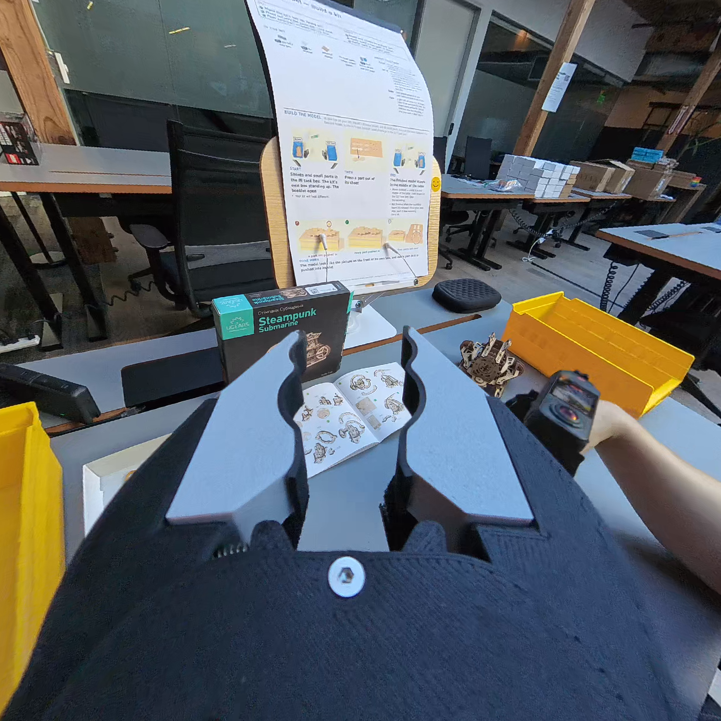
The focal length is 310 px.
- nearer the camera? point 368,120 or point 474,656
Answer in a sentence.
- Point 474,656 is closer to the camera.
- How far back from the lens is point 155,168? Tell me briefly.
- Looks like 1.48 m.
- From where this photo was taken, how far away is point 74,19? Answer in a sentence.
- It's 2.36 m away.
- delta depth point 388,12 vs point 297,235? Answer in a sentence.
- It's 3.05 m deeper.
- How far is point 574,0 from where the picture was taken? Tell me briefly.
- Somewhere near 3.31 m.
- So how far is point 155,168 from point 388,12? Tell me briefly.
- approx 3.88 m
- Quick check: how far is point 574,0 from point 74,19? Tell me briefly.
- 4.71 m
